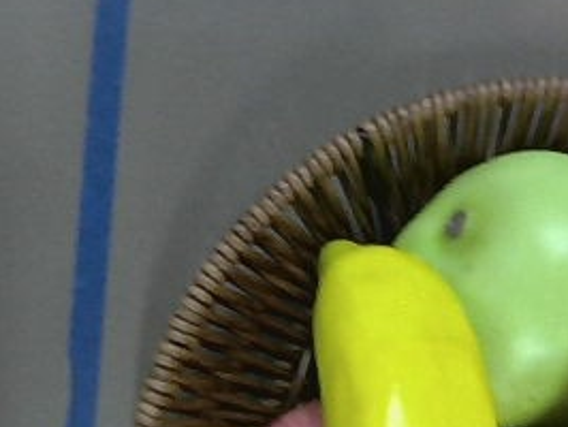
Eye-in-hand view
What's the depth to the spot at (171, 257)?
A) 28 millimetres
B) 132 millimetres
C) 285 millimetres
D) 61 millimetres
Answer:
C
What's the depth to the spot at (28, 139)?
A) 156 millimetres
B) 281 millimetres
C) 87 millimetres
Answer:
B
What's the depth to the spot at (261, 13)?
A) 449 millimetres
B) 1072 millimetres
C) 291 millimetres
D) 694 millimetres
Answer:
C
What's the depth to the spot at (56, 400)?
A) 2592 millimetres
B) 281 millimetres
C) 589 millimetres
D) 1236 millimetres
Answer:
B
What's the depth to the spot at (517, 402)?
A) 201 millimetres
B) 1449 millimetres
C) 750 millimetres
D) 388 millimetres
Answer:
A
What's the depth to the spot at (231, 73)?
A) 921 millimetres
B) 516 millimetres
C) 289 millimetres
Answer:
C
